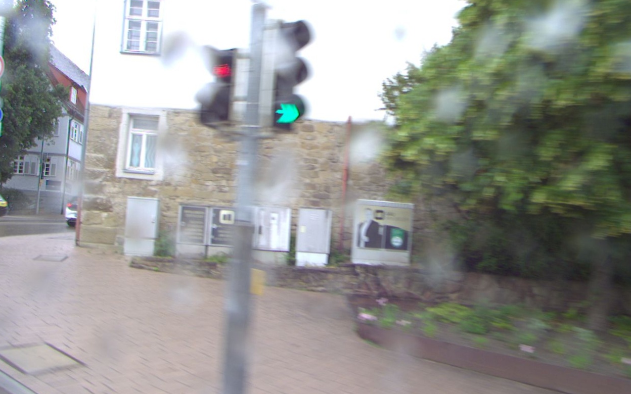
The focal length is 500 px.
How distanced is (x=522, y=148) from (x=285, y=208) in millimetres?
6751

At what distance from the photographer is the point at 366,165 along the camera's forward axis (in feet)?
44.9

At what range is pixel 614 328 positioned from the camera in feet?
23.8

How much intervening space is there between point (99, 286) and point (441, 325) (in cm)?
564

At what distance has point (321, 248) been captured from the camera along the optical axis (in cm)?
1253

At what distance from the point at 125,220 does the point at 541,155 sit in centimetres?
1058

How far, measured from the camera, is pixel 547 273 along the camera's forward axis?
1125cm

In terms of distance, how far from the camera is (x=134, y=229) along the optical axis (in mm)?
12504

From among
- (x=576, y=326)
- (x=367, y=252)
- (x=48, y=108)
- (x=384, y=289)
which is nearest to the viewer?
(x=576, y=326)

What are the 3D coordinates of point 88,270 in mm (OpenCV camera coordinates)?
(-4518, 1411, 9811)

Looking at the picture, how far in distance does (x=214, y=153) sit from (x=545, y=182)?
30.4 ft

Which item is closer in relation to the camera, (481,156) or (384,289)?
(481,156)

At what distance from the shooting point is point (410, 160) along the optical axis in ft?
20.7

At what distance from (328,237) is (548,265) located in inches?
200

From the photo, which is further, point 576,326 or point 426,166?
point 576,326

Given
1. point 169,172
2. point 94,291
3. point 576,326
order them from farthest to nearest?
1. point 169,172
2. point 94,291
3. point 576,326

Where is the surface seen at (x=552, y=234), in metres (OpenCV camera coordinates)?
(5.23, 0.79, 11.03)

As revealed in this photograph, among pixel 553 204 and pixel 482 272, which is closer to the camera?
pixel 553 204

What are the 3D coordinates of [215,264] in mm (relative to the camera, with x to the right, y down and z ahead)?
(-2237, 1467, 11072)

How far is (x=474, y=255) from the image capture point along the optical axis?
11330mm

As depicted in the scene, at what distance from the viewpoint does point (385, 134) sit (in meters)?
6.36

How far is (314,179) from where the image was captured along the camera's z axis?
13.6 metres

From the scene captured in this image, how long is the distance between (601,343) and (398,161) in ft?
10.7
